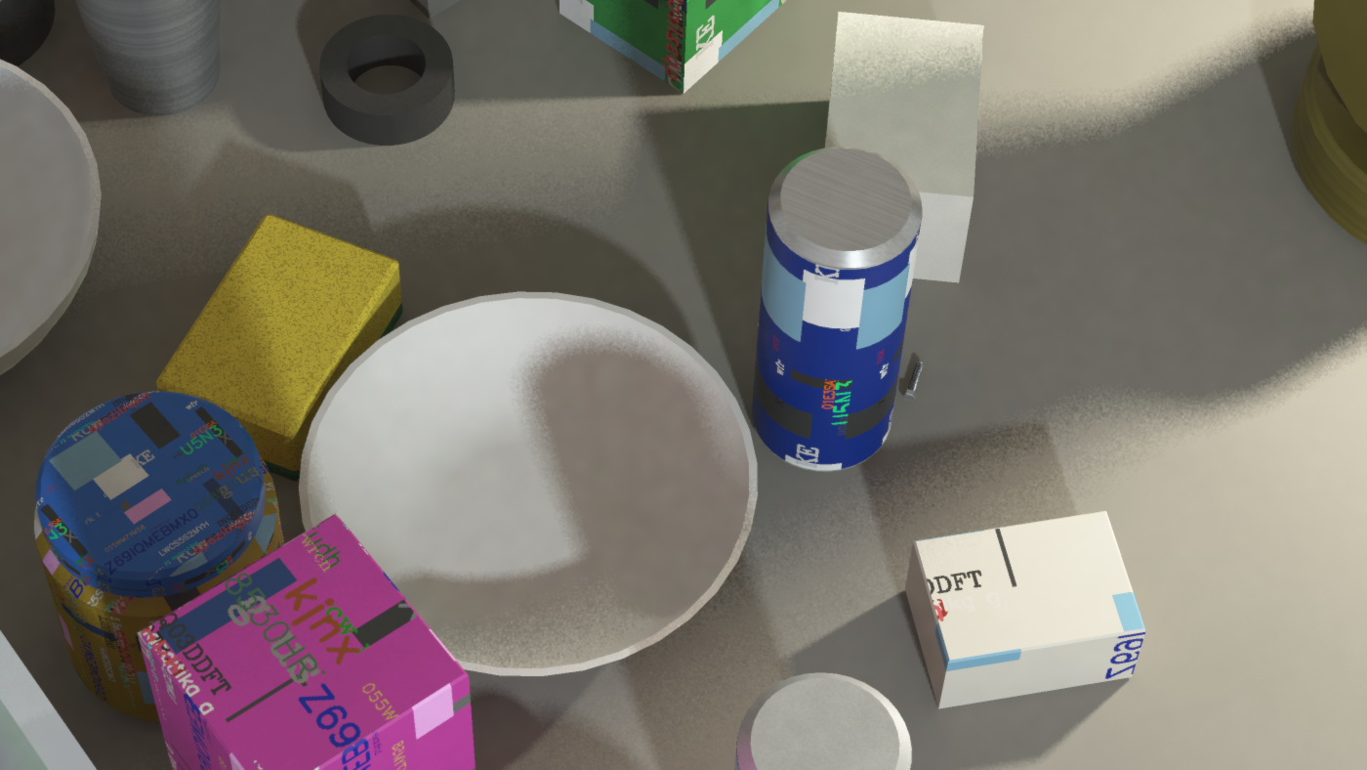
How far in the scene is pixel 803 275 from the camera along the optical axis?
3.264 ft

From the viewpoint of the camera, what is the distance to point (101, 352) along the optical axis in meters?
1.116

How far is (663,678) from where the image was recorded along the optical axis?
104.0 centimetres

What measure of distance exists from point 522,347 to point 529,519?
68mm

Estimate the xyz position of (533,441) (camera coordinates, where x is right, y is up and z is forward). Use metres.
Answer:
(-0.056, -0.021, 1.092)

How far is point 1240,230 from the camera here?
1.164 meters

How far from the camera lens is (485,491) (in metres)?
1.079

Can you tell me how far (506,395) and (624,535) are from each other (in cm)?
7.4

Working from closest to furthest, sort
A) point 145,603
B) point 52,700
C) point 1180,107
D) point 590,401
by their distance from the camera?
point 145,603, point 52,700, point 590,401, point 1180,107

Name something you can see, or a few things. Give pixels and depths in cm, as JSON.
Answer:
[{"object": "block", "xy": [914, 117], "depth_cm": 112.3}, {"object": "can", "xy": [834, 306], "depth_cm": 100.3}]

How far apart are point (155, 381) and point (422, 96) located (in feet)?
0.528

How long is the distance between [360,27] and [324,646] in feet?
1.424

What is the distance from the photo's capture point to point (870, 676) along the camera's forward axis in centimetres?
104.3

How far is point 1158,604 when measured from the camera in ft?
3.488

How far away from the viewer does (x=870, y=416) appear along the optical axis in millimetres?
1066

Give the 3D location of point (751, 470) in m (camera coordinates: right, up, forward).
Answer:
(0.024, -0.031, 1.050)

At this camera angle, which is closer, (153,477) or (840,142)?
(153,477)

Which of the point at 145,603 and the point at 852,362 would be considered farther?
the point at 852,362
